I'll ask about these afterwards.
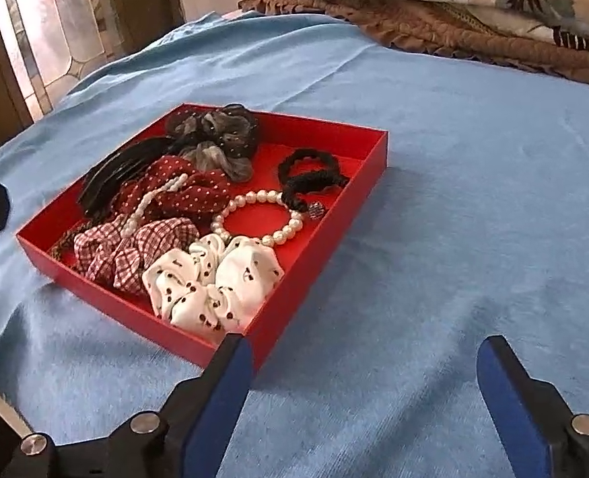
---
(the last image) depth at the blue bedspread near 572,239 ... 259 mm
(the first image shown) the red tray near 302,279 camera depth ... 252 mm
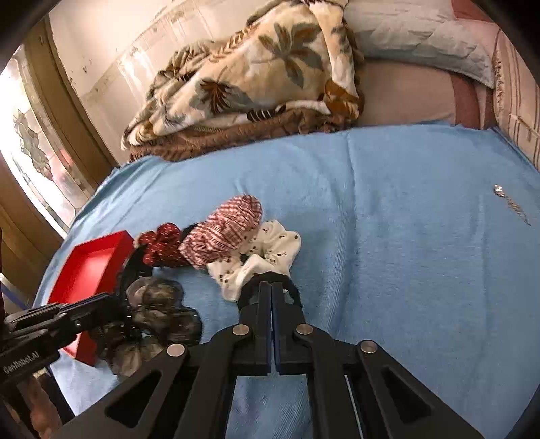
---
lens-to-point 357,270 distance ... 176 mm
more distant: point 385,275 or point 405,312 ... Point 385,275
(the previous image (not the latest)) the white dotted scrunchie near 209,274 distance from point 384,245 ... 124 mm
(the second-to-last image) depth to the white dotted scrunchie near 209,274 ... 248 mm
